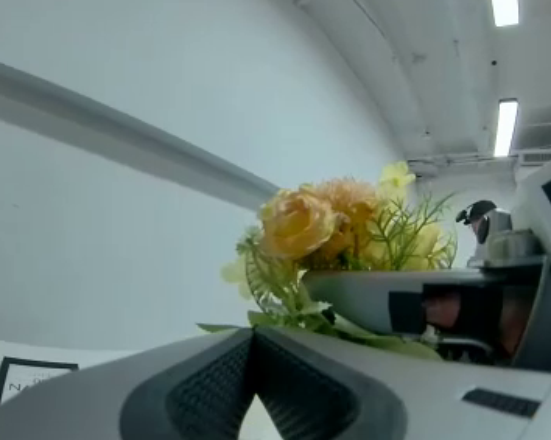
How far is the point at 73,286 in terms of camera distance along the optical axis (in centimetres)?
70.5

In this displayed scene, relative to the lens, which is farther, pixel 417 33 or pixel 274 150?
pixel 417 33

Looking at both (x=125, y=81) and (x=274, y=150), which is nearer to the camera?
(x=125, y=81)

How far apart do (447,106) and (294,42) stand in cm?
242.2

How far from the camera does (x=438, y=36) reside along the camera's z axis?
1.683 meters

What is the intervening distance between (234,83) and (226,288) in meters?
1.088

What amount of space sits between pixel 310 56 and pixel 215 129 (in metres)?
1.136

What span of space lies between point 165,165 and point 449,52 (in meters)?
2.861

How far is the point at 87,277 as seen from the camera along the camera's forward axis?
746 mm

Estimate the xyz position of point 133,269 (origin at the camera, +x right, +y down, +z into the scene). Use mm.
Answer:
(-598, 217, 880)

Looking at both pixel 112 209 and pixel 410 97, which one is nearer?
pixel 112 209

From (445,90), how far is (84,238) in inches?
143.04

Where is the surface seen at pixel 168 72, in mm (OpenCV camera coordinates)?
(-435, -618, 812)

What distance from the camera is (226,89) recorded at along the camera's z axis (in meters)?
1.032

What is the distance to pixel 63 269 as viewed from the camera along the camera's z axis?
676mm

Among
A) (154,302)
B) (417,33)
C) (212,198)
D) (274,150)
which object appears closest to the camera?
(154,302)

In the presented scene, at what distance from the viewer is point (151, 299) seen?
3.095 ft

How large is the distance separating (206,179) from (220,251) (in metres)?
0.379

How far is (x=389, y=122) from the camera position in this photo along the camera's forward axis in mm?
2849

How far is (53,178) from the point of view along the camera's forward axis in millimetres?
636

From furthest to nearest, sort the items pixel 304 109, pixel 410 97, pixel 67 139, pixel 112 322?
pixel 410 97 > pixel 304 109 > pixel 112 322 > pixel 67 139

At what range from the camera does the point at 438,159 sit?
11.185 feet

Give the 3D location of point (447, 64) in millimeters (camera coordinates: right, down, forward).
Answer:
(1902, -1652, 1965)
